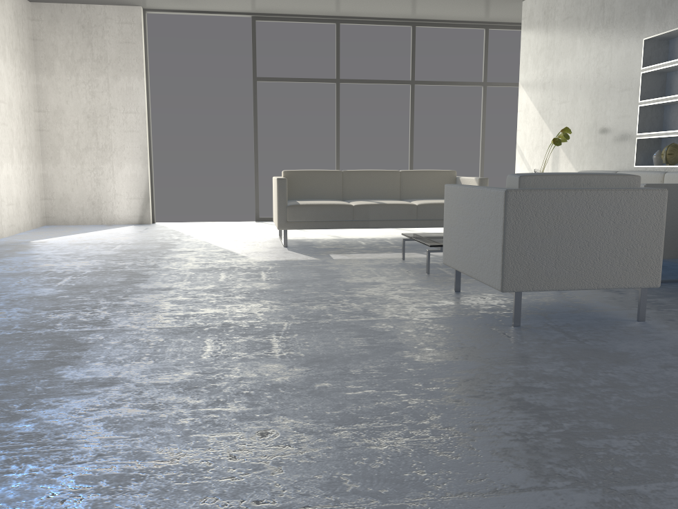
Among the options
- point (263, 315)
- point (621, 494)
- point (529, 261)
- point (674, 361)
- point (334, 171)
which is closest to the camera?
point (621, 494)

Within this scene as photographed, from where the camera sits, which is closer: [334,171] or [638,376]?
[638,376]

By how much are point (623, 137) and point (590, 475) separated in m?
4.34

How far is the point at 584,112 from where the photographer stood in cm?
562

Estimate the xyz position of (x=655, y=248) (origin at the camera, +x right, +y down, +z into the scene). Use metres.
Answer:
(1.39, -0.02, 2.69)

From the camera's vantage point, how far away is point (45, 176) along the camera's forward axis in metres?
7.12

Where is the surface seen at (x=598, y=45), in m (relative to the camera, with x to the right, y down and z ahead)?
(2.27, -1.82, 5.37)

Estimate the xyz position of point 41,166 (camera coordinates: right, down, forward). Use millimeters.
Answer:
(-3445, -1023, 7095)

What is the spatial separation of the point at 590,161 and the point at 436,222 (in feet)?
4.98

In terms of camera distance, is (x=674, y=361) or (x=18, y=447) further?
(x=674, y=361)

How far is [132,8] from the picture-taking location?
701 cm

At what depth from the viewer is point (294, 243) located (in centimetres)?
554

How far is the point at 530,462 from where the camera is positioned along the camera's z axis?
144cm

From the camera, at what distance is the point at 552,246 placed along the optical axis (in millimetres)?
2614

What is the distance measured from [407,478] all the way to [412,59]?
7.06 metres

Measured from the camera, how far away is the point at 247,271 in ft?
13.3

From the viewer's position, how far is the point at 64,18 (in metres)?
6.92

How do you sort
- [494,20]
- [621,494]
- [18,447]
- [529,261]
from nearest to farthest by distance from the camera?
1. [621,494]
2. [18,447]
3. [529,261]
4. [494,20]

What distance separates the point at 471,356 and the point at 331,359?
20.2 inches

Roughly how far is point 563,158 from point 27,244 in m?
5.08

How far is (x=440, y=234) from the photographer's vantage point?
4549 mm

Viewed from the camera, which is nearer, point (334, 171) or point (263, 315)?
point (263, 315)

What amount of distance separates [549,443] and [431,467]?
0.34m
